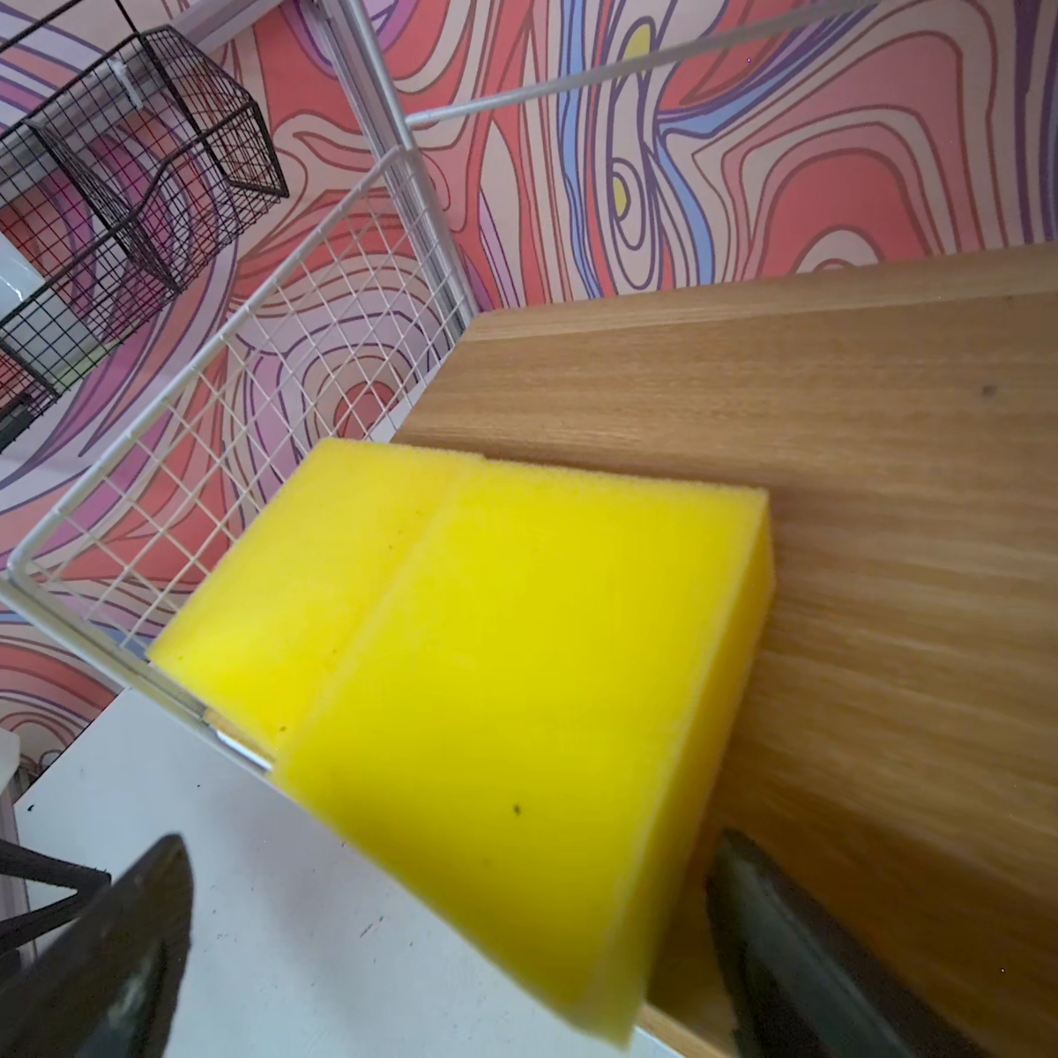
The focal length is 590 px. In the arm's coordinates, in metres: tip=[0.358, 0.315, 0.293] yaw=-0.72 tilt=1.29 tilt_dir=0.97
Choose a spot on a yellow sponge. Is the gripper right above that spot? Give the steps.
Yellow sponge: pixel (254, 644)
Going straight down, the gripper lands at: (434, 865)
Gap right in the picture: about -0.052 m
Gap up in the picture: about 0.057 m
Picture right, in the arm's axes = (cos(yaw), sin(yaw)) = (cos(-0.72), sin(-0.72)) = (0.752, -0.659)
Picture up, in the arm's axes = (-sin(yaw), cos(yaw)) = (0.659, 0.752)
Move = gap right * picture right + gap up * picture up = -0.052 * (0.752, -0.659) + 0.057 * (0.659, 0.752) = (-0.002, 0.077) m
New position = tip + move = (0.358, 0.315) + (-0.002, 0.077) = (0.356, 0.392) m
Length of the move = sqrt((-0.002)^2 + 0.077^2) = 0.077 m
Lined up (within 0.02 m)? 0.077 >= 0.02, so no
